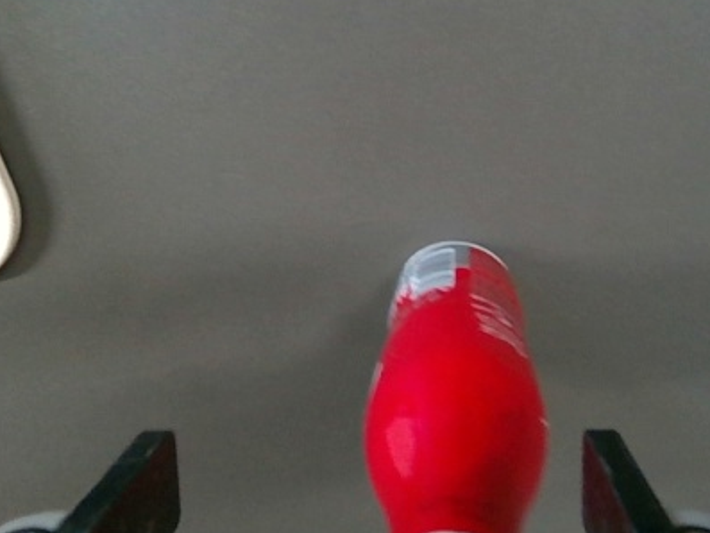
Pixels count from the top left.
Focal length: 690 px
Question: I'd like the distance from the camera to the point at (152, 240). In millimetres, please. A rough figure will do. Spell it out.
Answer: Two hundred ninety-five millimetres

Question: I'd like the distance from the camera to the point at (414, 372). In millimetres, please. A rough figure will do. Spell it out.
Answer: One hundred sixty-nine millimetres

Question: I'd like the distance from the camera to the point at (233, 344). In millimetres, please. A rough figure will do. Spell it out.
Answer: Three hundred five millimetres

Question: I'd like the distance from the camera to the point at (233, 50). In millimetres, please. A rough figure will do. Spell it out.
Answer: Two hundred sixty-eight millimetres

Question: I'd like the distance from the camera to the point at (210, 376). In millimetres, please. A rough figure will do. Spell it out.
Answer: Three hundred eleven millimetres

